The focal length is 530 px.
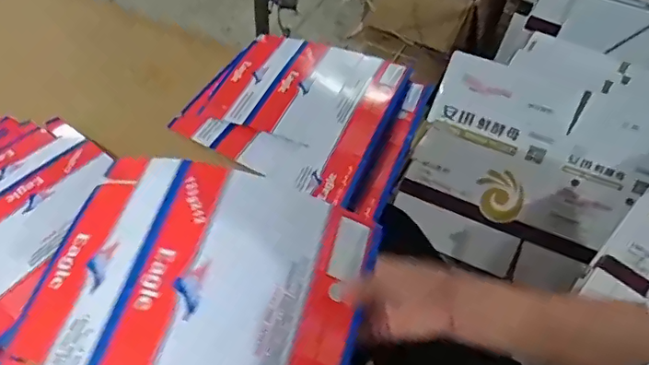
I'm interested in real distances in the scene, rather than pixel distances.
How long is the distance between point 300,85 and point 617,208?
3.198 ft

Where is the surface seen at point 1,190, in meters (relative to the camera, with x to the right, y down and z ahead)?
(-0.463, 0.011, 0.717)

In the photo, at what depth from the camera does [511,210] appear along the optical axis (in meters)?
1.454

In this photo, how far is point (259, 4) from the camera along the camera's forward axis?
4.781 ft

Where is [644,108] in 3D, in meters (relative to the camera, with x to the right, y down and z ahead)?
(0.809, -0.191, 1.417)

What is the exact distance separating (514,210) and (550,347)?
1058 mm

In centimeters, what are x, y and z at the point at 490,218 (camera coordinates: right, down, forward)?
(44.0, 9.6, 146.9)

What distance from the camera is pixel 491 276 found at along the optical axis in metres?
1.468

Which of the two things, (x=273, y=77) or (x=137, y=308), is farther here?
(x=273, y=77)

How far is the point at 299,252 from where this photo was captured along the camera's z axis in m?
0.470

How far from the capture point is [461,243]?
147.4cm

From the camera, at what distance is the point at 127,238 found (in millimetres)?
458

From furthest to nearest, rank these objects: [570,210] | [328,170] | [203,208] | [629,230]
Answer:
[570,210] > [629,230] > [328,170] > [203,208]

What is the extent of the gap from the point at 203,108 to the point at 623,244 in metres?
0.921

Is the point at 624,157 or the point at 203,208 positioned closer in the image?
the point at 203,208

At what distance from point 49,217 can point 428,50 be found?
129.8 cm

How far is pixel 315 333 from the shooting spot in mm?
466

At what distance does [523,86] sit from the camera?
1.464 m

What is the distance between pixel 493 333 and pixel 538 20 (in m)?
1.255

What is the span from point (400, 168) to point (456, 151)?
73.8 centimetres

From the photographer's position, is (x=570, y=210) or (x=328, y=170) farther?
(x=570, y=210)

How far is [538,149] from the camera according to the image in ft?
4.820

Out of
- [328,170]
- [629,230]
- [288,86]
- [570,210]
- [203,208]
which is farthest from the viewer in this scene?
[570,210]
